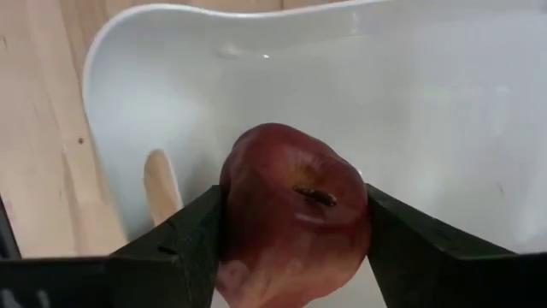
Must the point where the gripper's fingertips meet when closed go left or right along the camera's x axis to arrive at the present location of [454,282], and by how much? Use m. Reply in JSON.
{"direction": "right", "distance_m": 0.029}

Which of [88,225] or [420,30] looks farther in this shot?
[88,225]

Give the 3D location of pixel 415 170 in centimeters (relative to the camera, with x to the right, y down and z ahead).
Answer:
(8.3, 1.1, 16.1)

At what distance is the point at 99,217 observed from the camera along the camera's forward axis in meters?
0.20

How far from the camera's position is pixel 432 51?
14.5 cm

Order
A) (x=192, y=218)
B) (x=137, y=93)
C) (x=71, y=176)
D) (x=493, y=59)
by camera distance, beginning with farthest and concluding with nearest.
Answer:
(x=71, y=176), (x=137, y=93), (x=493, y=59), (x=192, y=218)

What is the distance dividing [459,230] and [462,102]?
108mm

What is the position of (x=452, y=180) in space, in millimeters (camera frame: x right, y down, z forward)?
(104, 17, 160)

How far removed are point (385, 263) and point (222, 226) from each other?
54 millimetres

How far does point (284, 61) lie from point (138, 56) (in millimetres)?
85

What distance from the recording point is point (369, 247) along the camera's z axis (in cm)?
9.8

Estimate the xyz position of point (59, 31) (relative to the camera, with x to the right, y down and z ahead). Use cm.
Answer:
(-12.9, -7.3, 16.7)

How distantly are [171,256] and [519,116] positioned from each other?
0.603 ft

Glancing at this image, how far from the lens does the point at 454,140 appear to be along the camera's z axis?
15.5 cm

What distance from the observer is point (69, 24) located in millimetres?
166

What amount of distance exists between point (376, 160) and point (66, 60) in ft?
0.65

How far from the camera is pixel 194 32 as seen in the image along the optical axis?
0.15 metres

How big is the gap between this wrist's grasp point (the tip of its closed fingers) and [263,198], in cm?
3.0

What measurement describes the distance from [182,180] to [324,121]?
8.9 centimetres

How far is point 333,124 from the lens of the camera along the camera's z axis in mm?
160

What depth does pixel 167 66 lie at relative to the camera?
16.1 cm

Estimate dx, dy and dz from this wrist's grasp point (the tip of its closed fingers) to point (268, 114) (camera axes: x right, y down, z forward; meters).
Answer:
(-0.012, -0.040, 0.051)

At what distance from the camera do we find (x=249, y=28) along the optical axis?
0.488 feet

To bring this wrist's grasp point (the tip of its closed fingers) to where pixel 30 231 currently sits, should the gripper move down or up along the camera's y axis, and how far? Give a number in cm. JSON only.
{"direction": "down", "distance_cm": 4.3}

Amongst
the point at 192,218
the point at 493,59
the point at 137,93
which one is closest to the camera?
the point at 192,218

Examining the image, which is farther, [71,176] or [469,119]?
[71,176]

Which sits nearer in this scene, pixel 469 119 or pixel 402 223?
pixel 402 223
